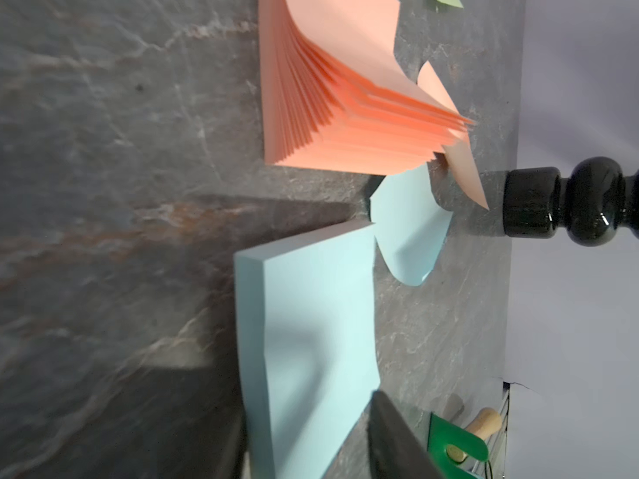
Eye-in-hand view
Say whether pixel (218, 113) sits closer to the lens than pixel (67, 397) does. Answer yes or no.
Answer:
no
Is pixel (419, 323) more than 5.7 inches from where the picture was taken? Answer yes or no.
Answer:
yes
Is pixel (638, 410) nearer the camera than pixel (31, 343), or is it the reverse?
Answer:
Pixel (31, 343) is nearer the lens.
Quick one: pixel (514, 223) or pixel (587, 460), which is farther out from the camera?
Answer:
Pixel (587, 460) is the farther one.
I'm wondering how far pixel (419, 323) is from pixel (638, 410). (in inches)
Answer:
I'd say 20.1 inches.
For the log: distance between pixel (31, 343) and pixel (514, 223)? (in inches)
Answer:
The distance is about 18.8 inches.
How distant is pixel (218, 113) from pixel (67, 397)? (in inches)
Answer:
Best guess: 3.0 inches.
